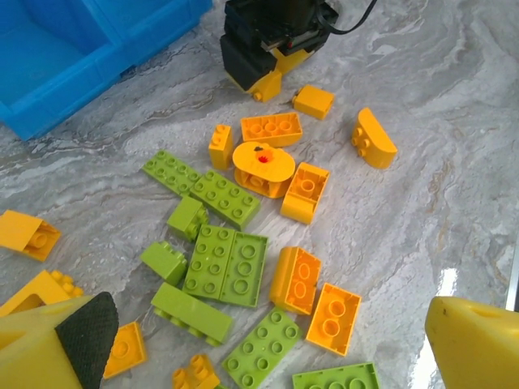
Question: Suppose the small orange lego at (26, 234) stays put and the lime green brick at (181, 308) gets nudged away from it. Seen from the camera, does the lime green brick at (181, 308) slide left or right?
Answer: Right.

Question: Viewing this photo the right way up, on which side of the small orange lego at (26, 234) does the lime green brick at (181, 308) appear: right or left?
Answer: Right.

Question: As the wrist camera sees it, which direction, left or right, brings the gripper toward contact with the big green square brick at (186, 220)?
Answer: Left.

